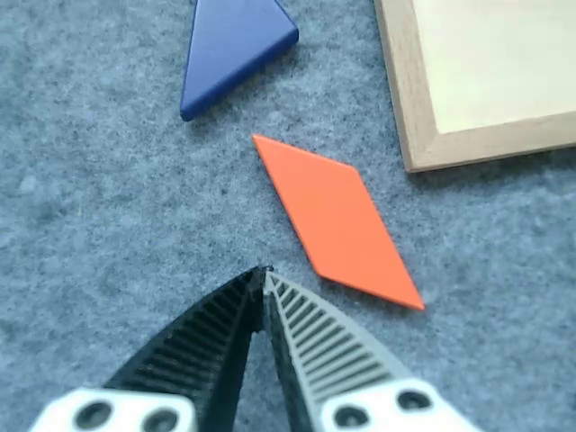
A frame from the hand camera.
quick q: pixel 535,61 under 7cm from the cam? Write 1 for yes and 0 for no. 0
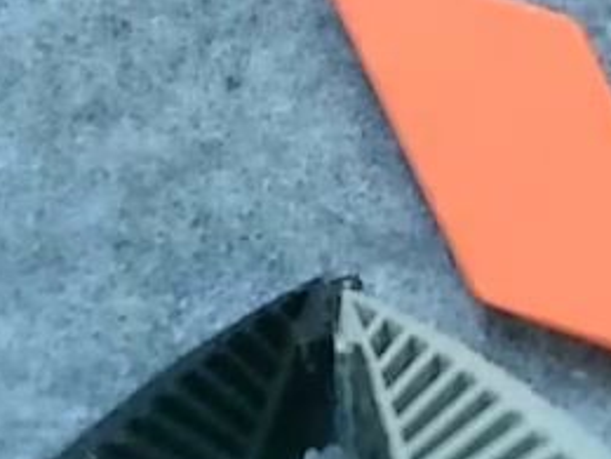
quick q: pixel 325,203 under 6cm from the cam? Write 1 for yes and 0 for no. 0
